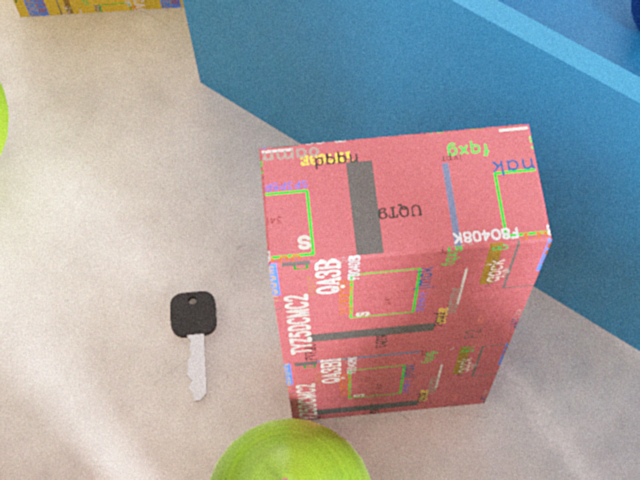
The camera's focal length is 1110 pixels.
depth from camera for the point at (318, 384)
(Unit: inches) Format: JSON

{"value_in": 17.4}

For this image, determine the depth of the key at (195, 330). (Unit: inches) Format: JSON

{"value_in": 19.9}

The box at (400, 265) vs the point at (329, 134), which is nearer the lens? Format: JSON

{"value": "box at (400, 265)"}

